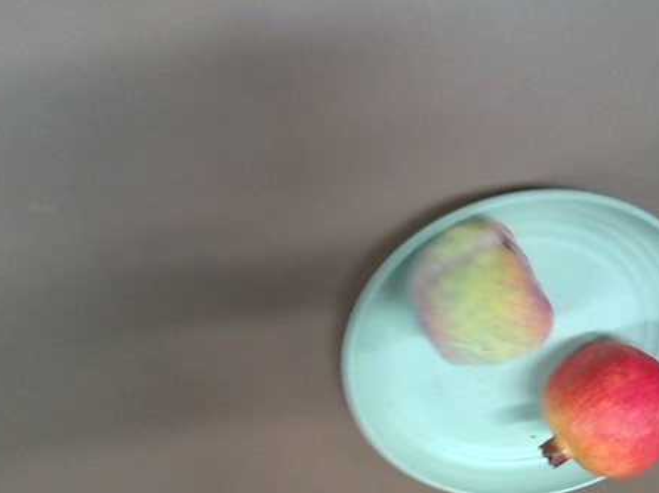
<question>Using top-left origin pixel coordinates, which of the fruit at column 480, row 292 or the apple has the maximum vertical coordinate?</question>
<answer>the apple</answer>
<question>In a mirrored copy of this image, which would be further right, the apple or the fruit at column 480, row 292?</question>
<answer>the fruit</answer>
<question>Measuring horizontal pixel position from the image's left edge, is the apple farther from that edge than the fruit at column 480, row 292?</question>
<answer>yes</answer>
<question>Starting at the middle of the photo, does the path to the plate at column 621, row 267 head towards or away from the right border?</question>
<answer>towards</answer>
